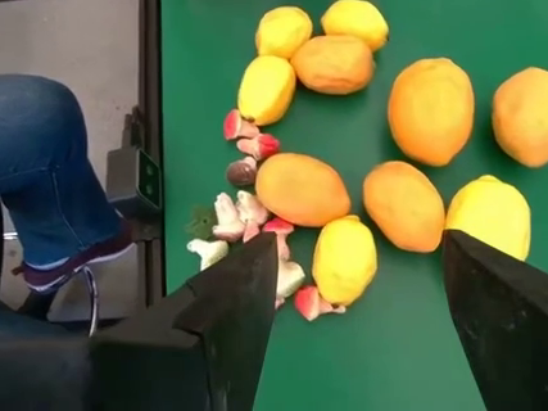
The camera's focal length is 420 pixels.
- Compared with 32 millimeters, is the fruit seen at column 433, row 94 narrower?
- No.
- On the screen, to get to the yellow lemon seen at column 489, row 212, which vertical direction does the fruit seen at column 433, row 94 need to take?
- Down.
